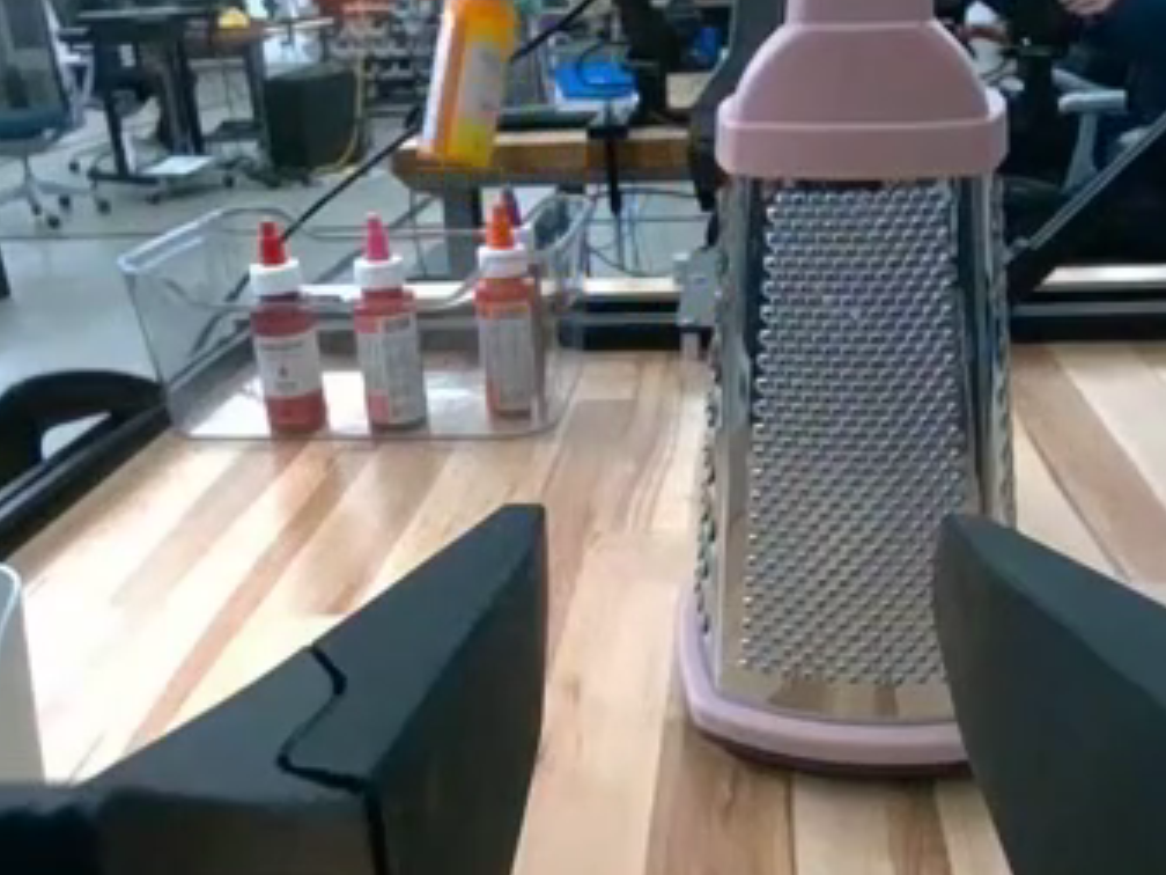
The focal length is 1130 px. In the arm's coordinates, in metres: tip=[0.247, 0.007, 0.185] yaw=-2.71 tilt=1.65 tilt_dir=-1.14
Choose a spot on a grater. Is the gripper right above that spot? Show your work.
Grater: pixel (858, 397)
Where the gripper would land: below the picture
Offset right in the picture ≈ 0.048 m
Offset up in the picture ≈ 0.211 m
Picture right, in the arm's axes = (cos(yaw), sin(yaw)) = (cos(-2.71), sin(-2.71)) = (-0.908, -0.418)
Picture up, in the arm's axes = (-sin(yaw), cos(yaw)) = (0.418, -0.908)
Move = offset right × picture right + offset up × picture up = 0.048 × (-0.908, -0.418) + 0.211 × (0.418, -0.908) = (0.045, -0.212) m
Target = tip + move = (0.247, 0.007) + (0.045, -0.212) = (0.292, -0.205) m
Distance to move = √(0.045² + (-0.212)²) = 0.217 m
Lined up (within 0.02 m)? 0.217 ≥ 0.02, so no
